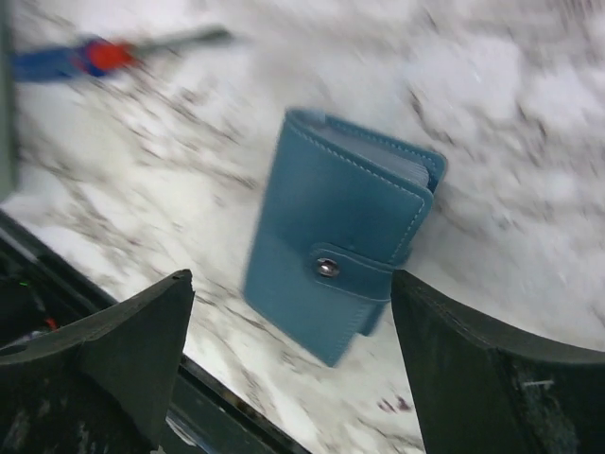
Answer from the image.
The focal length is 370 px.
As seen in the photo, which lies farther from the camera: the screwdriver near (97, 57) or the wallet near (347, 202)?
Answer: the screwdriver
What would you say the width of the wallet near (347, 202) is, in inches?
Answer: ~2.6 in
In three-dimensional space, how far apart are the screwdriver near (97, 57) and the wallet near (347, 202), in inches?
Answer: ~6.7 in
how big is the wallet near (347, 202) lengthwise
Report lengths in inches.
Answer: ~4.3 in
